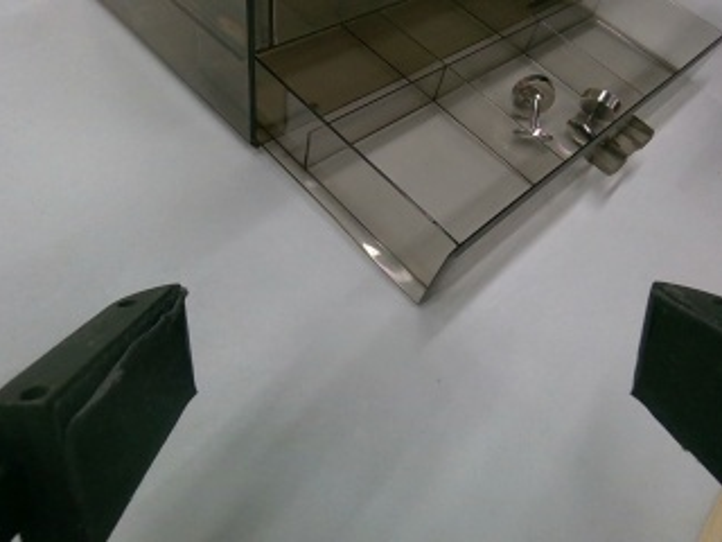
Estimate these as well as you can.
1. Which has the lower depth value, the spot at (434, 439) or the cufflinks at (535, 105)? Answer in a sentence.
Of the two, the spot at (434, 439) and the cufflinks at (535, 105), the one nearest the camera is the spot at (434, 439).
2. Is the spot at (583, 86) located more distant from the camera compared to the spot at (465, 337)? (yes/no)
yes
3. I need to know if the spot at (177, 353) is closer than 100 mm to the camera. (yes/no)
yes
4. Give an estimate of the distance between the spot at (138, 114) and the cufflinks at (535, 105). Answer in a sentence.
The vector from the spot at (138, 114) to the cufflinks at (535, 105) has a length of 171 mm.
5. Tell me which of the spot at (682, 240) and the spot at (664, 362) sits nearer to the lens. Answer in a sentence.
Of the spot at (682, 240) and the spot at (664, 362), the one in front from the camera's view is the spot at (664, 362).
6. How far away does the spot at (138, 114) sit from the point where this was shot? Answer in a sentence.
By my estimate, the spot at (138, 114) is 183 mm from the camera.
7. What is the Euclidean distance between the spot at (682, 240) and the spot at (465, 337)? Answer in a sentence.
The real-world distance between the spot at (682, 240) and the spot at (465, 337) is approximately 112 mm.
8. how far between the spot at (434, 439) and the spot at (664, 362)
Answer in a sentence.
The direct distance between the spot at (434, 439) and the spot at (664, 362) works out to 73 mm.
